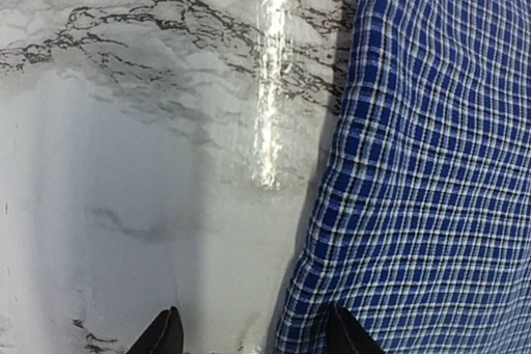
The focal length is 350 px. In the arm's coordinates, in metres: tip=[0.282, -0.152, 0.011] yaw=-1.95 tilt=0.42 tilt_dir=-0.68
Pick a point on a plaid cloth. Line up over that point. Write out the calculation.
Plaid cloth: at (442, 236)
Where the gripper would land: (252, 317)
Gap right in the image ~ 0.062 m
Gap up in the image ~ 0.022 m
Image right, in the arm's axes = (cos(yaw), sin(yaw)) = (cos(-1.95), sin(-1.95)) = (-0.370, -0.929)
Image up, in the arm's axes = (-sin(yaw), cos(yaw)) = (0.929, -0.370)
Move = gap right * image right + gap up * image up = 0.062 * (-0.370, -0.929) + 0.022 * (0.929, -0.370) = (-0.003, -0.066) m
Target = tip + move = (0.282, -0.152) + (-0.003, -0.066) = (0.279, -0.218) m
Distance to move = sqrt((-0.003)**2 + (-0.066)**2) = 0.066 m
Lined up before the move (within 0.02 m)? 0.066 >= 0.02, so no
